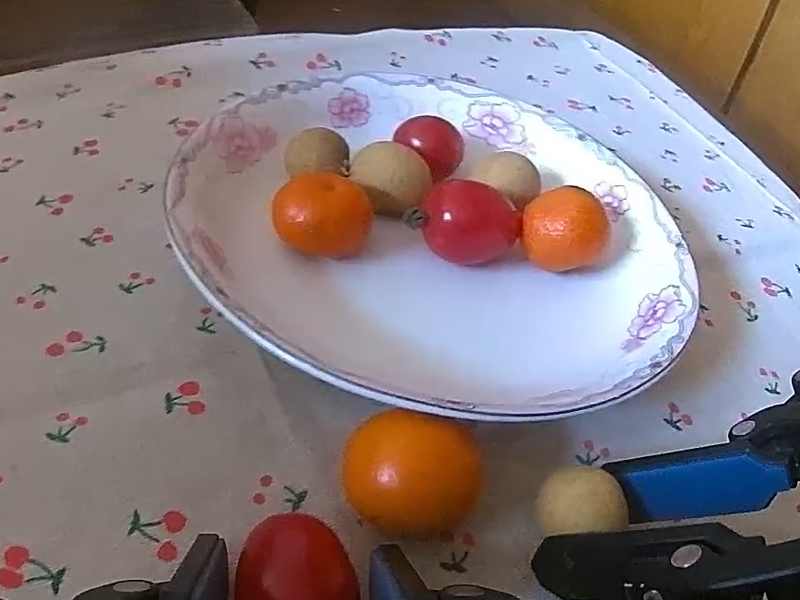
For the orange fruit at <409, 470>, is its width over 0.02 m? Yes.
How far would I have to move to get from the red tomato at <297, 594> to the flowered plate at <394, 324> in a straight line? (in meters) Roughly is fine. Roughly 0.10 m.
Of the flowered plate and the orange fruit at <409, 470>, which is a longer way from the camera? The flowered plate.
